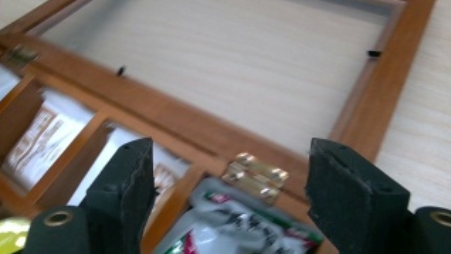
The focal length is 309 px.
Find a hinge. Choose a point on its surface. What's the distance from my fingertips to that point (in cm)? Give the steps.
Where the fingertips would meet: pixel (227, 162), depth ≈ 11.2 cm
Hinge: pixel (257, 175), depth ≈ 13.4 cm
Forward = object depth - fingertip depth = 13.4 - 11.2 = 2.2 cm
Right of the fingertips ≈ 1.5 cm
Down from the fingertips ≈ 0.7 cm
Straight-line distance = sqrt(forward^2 + right^2 + down^2) = sqrt(2.2^2 + 1.5^2 + 0.7^2) = 2.8 cm
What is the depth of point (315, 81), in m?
0.213
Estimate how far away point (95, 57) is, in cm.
26.1
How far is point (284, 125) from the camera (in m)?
0.200
